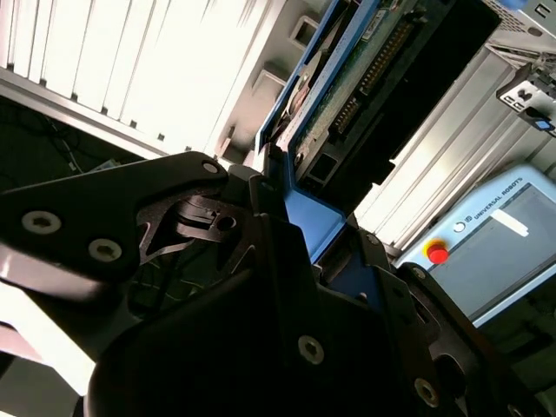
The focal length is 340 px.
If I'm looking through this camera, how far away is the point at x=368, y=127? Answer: 4.8 inches
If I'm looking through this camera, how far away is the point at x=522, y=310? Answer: 72.5 inches
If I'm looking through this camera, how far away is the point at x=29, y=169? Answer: 55.8 inches
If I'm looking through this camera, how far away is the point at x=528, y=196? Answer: 19.2 inches
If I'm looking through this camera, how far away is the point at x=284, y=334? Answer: 2.6 inches
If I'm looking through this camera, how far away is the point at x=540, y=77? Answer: 12.2 inches
